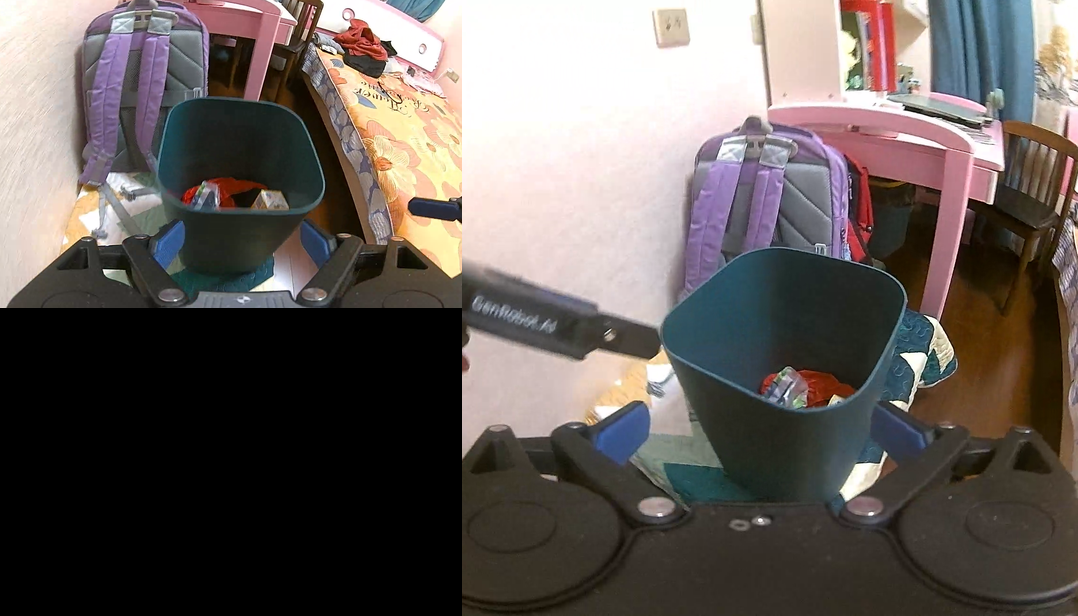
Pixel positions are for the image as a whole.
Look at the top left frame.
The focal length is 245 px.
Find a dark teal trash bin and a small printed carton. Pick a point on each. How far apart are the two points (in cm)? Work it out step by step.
Dark teal trash bin: at (238, 176), depth ≈ 53.3 cm
Small printed carton: at (271, 200), depth ≈ 41.8 cm
Offset in the image plane ≈ 6.9 cm
Depth offset = 53.3 - 41.8 = 11.5 cm
Distance = √(offset in the image plane² + depth offset²) = √(6.9² + 11.5²) = 13.4 cm
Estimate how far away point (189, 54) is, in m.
0.47
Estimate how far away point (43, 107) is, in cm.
35.1
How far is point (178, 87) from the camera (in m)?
0.50
